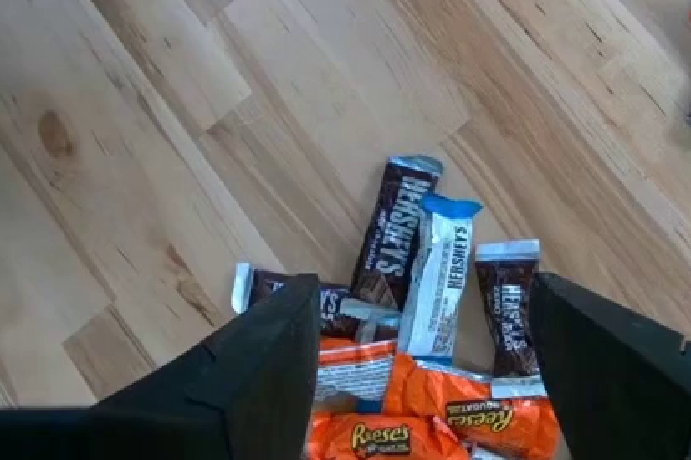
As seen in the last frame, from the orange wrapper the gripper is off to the left.
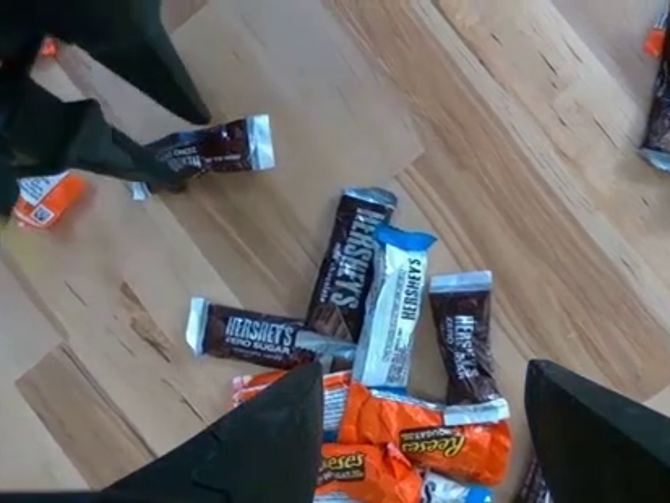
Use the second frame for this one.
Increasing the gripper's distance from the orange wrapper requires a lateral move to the left.
